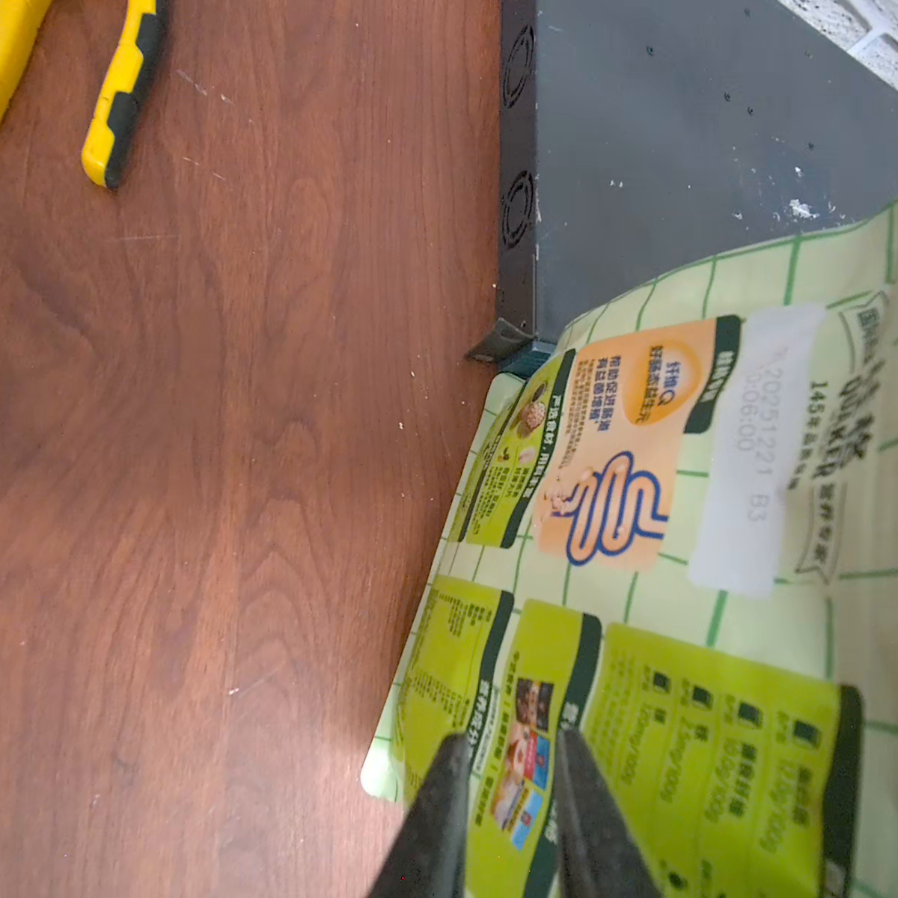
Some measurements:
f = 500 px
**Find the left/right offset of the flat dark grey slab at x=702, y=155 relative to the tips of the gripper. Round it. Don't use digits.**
twelve centimetres right

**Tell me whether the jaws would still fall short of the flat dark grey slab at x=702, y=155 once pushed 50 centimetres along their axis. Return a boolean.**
false

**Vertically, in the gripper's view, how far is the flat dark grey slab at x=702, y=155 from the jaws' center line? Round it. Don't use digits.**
eleven centimetres up

